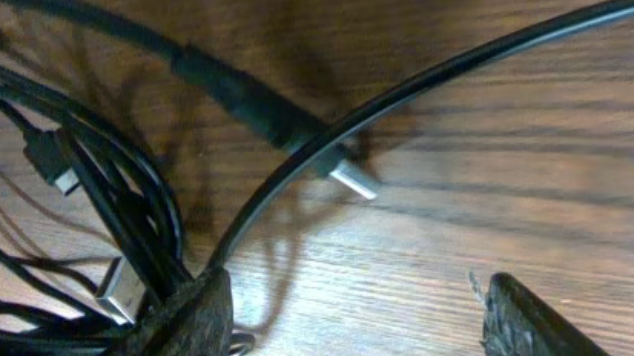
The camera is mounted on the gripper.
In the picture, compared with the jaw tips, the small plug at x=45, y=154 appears higher.
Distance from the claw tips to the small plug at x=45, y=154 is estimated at 12 cm.
